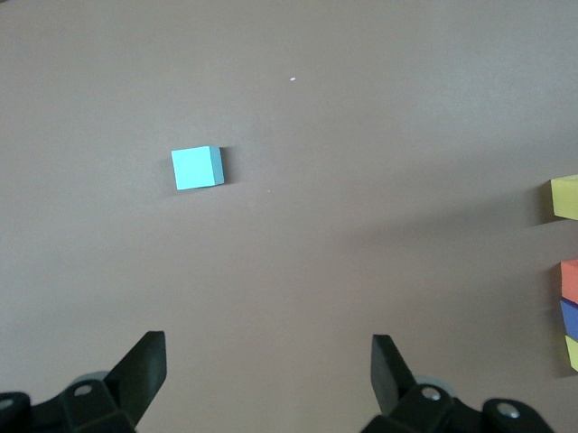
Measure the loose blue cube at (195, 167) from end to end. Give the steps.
True size ≈ 7.7 cm
Edge pixels: (173, 171), (222, 164)
Apparent size = √((222 − 173)² + (171 − 164)²) = 49 px
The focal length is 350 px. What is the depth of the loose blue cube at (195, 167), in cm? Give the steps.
Distance = focal length × true size ÷ apparent size = 350 × 7.7 ÷ 49 = 55.0 cm
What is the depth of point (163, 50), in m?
0.555
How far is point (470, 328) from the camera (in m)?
0.597
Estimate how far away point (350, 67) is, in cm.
54.2
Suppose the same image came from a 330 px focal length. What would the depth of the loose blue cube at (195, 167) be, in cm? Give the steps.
Distance = focal length × true size ÷ apparent size = 330 × 7.7 ÷ 49 = 51.9 cm
